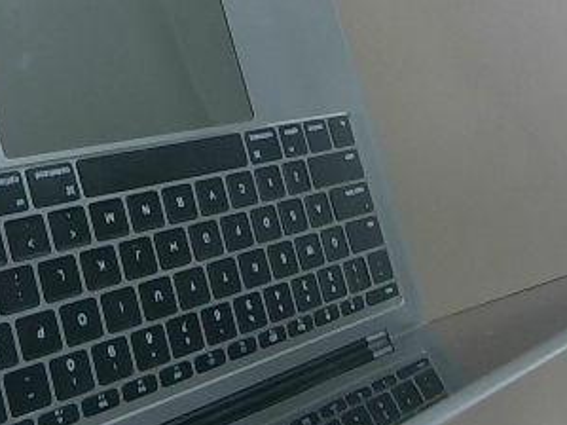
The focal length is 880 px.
Give me the range from the camera to the surface at [535, 257].
[a] 16 in [b] 23 in

[b] 23 in

Say the depth of the surface at [145, 369].
[a] 14 in [b] 27 in

[a] 14 in

Along the viewing direction, how far away is the surface at [73, 215]?
[a] 14 in [b] 9 in

[a] 14 in

the depth at the surface at [160, 255]?
[a] 9 in [b] 15 in

[b] 15 in

The surface at [44, 257] vs the surface at [528, 21]: is the first one farther from the camera?
[a] Yes [b] No

[b] No

Where along the depth axis is the surface at [135, 82], counting from the camera?
[a] 7 in [b] 10 in [c] 15 in [d] 5 in

[c] 15 in

